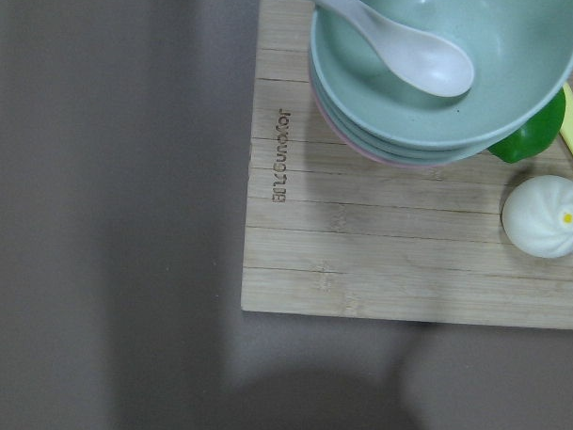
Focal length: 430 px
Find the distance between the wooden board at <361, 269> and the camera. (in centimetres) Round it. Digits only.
34
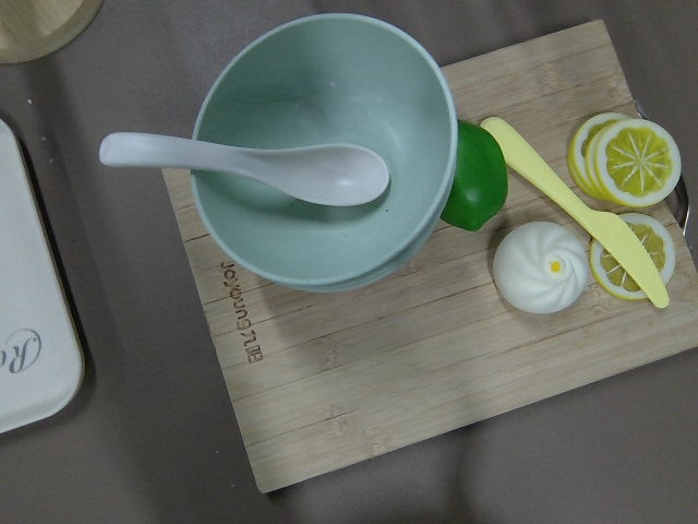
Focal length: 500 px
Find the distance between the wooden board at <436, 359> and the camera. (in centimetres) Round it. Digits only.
34
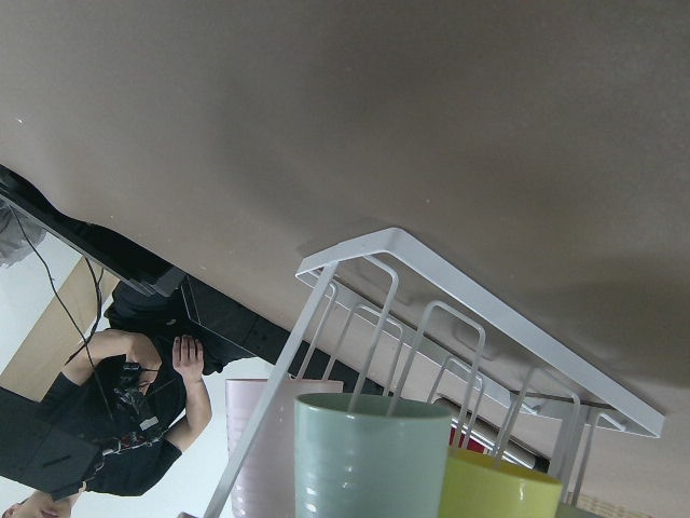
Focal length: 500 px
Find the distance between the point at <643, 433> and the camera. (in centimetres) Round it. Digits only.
32
